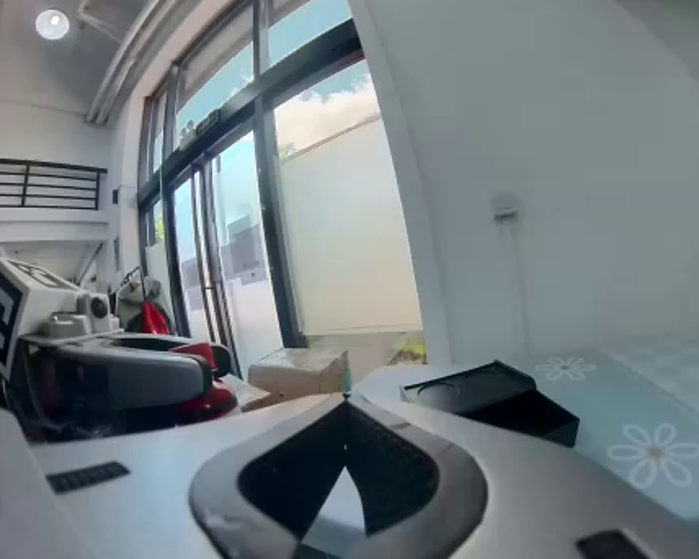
[request] Judging by depth only, is the spot at pixel (431, 255) nearer to the viewer than the box at (497, 399)? (Y/N)
[reply] N
[request] hey which is further back, the spot at pixel (518, 103) or the spot at pixel (343, 172)
[reply] The spot at pixel (343, 172)
[request] How far apart, point to point, are the box at (497, 399) and the spot at pixel (226, 260)? No need to be exact.
[reply] 2.0 metres
[request] What's the camera's distance to the spot at pixel (268, 384)? No need to be exact.
[reply] 1.1 metres
[request] Can you estimate how far the spot at pixel (268, 384) is from the spot at pixel (240, 226)? No need to be exact.
[reply] 1.2 metres
